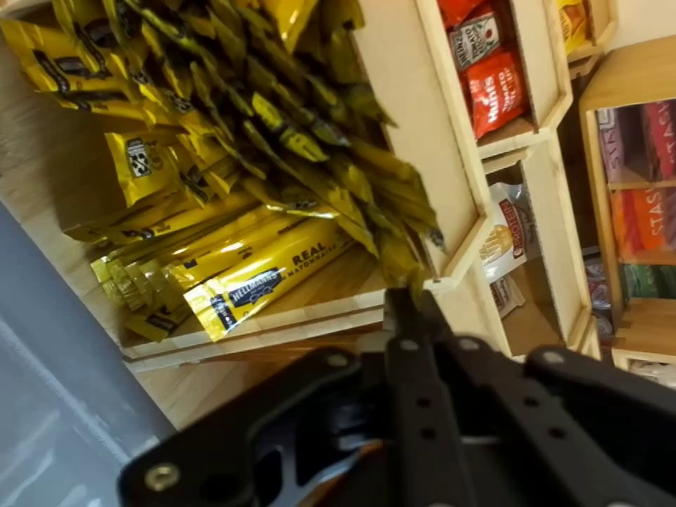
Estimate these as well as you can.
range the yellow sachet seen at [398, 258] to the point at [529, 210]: 211 millimeters
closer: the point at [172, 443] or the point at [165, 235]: the point at [172, 443]
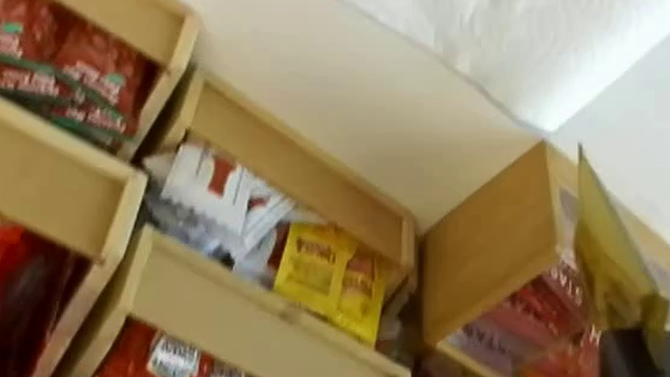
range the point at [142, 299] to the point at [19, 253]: 54 millimeters
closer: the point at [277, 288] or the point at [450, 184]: the point at [277, 288]
